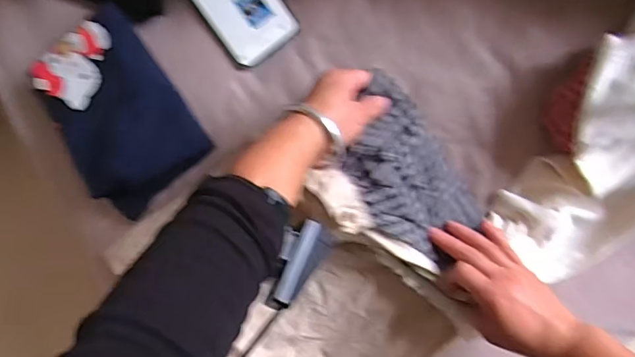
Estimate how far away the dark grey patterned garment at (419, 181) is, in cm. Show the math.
Edges: (371, 68), (473, 229)
Real span ≈ 18.5 cm
Apparent span = √((473 − 371)² + (229 − 68)²) = 191 px
Focal length ≈ 470 px
Distance from the camera = focal length × real span ÷ apparent span = 470 × 18.5 ÷ 191 = 45.5 cm
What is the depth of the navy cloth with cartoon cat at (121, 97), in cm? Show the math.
Edges: (63, 36), (165, 188)
Real span ≈ 19.6 cm
Apparent span = √((165 − 63)² + (188 − 36)²) = 183 px
Distance from the camera = focal length × real span ÷ apparent span = 470 × 19.6 ÷ 183 = 50.3 cm
